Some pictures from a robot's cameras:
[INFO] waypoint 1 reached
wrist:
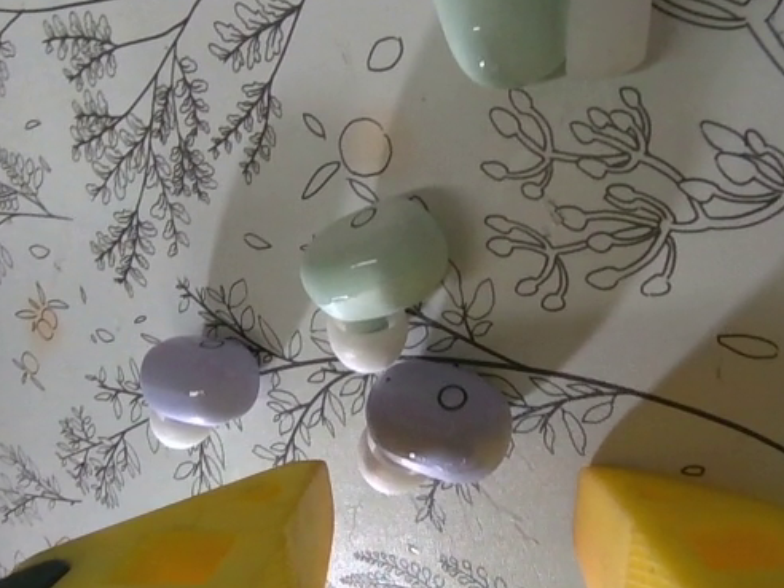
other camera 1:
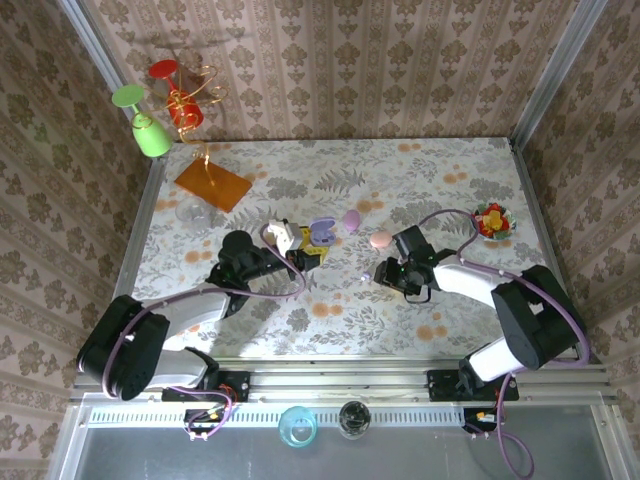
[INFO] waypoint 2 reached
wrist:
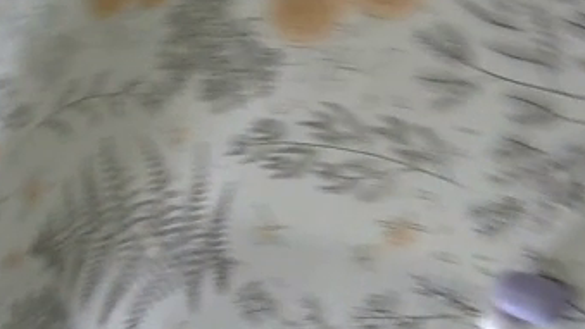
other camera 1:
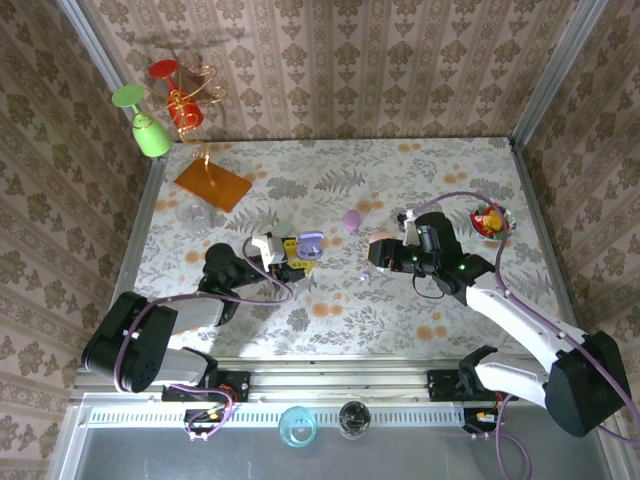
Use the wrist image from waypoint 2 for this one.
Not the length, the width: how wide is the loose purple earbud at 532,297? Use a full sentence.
The real width of the loose purple earbud at 532,297 is roughly 1.5 cm.
